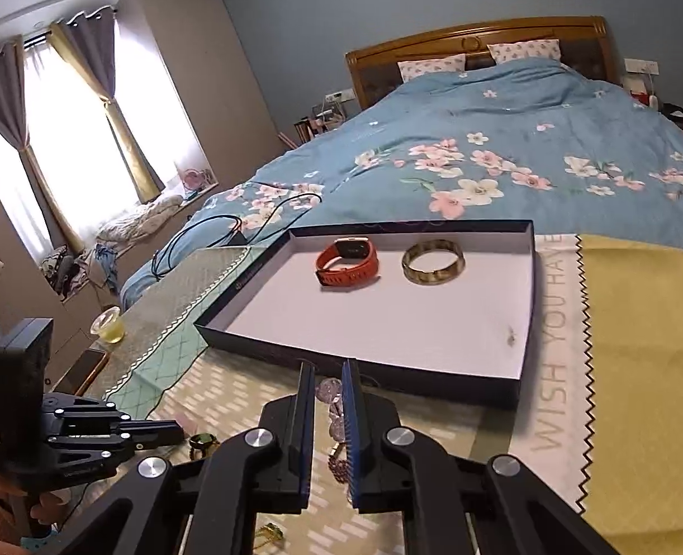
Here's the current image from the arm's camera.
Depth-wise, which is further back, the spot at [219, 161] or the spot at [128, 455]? The spot at [219, 161], I'd say.
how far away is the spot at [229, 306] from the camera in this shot About 0.366 meters.
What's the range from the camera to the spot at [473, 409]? That's 0.197 meters.
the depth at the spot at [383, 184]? Roughly 0.673 meters.
